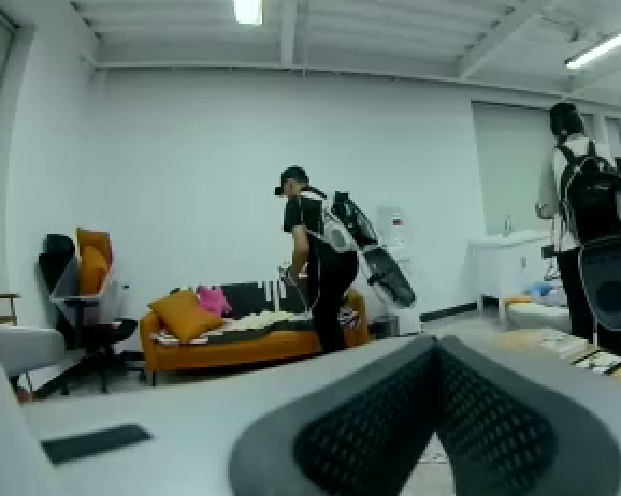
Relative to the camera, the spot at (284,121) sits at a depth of 3.09 m.
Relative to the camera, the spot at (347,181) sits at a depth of 3.14 m.
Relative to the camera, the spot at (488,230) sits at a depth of 3.31 m.
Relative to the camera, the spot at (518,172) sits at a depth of 3.37 m.
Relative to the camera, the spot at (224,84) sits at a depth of 3.05 m.
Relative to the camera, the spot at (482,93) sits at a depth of 3.23 m.
